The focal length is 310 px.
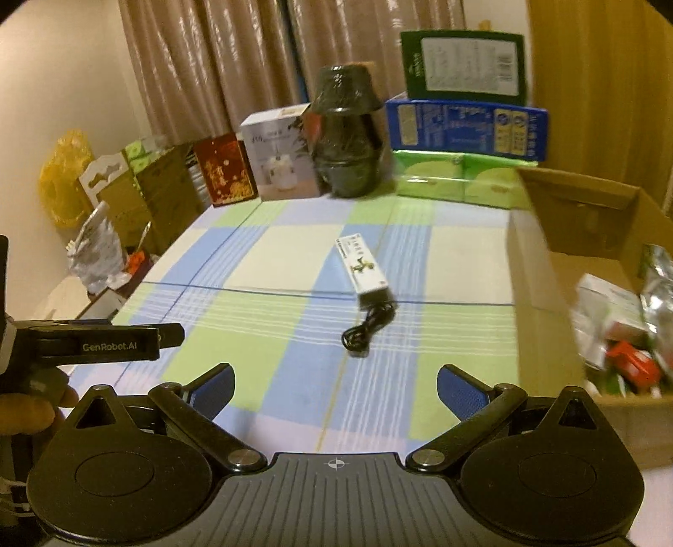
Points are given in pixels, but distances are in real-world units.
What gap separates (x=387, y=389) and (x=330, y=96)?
0.445 m

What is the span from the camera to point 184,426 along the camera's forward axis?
0.216 feet

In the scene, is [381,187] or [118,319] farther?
[381,187]

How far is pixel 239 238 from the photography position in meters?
0.543

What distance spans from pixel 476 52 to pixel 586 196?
26.2 cm

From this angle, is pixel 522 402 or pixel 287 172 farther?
pixel 287 172

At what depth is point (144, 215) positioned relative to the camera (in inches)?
40.94

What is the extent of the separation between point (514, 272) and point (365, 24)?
134.8 cm

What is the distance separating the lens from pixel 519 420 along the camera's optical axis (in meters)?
0.074

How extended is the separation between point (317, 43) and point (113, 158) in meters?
1.123

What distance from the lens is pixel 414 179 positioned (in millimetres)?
518

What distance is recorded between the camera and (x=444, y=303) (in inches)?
13.83

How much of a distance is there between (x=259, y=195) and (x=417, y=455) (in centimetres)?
67.9

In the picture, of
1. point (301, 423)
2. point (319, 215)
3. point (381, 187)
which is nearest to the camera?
point (301, 423)

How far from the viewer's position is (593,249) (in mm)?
342

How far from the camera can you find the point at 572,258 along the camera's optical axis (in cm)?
35.7

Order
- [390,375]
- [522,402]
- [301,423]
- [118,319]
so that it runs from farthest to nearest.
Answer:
[118,319] → [390,375] → [301,423] → [522,402]

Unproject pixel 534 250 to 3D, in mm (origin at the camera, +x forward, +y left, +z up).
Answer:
(236, -175, 36)

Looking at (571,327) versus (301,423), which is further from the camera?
(301,423)

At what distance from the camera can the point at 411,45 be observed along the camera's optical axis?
36.7 cm

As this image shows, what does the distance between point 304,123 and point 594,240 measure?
0.512 meters

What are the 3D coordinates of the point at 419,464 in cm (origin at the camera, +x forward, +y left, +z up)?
(5.4, -1.7, -3.4)

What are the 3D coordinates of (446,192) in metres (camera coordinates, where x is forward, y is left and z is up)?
(0.510, -0.195, 0.172)
